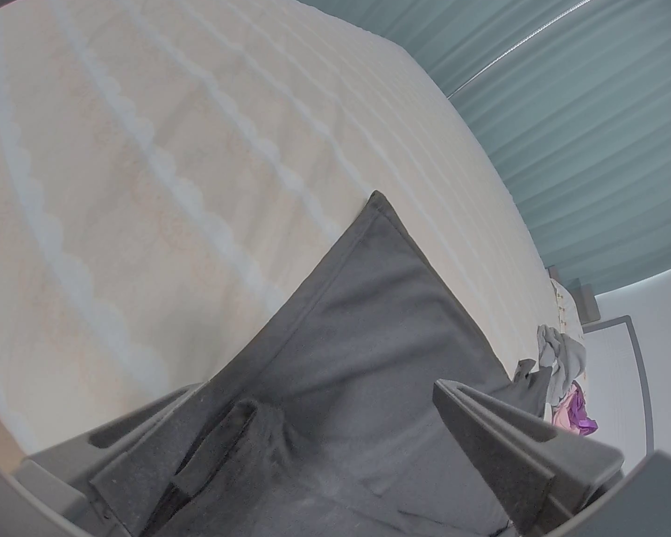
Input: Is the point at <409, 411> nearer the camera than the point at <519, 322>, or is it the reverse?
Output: point at <409, 411>
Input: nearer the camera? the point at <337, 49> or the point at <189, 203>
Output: point at <189, 203>
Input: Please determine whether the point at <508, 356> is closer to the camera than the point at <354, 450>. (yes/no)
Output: No.
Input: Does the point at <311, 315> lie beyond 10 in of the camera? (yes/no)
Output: No.
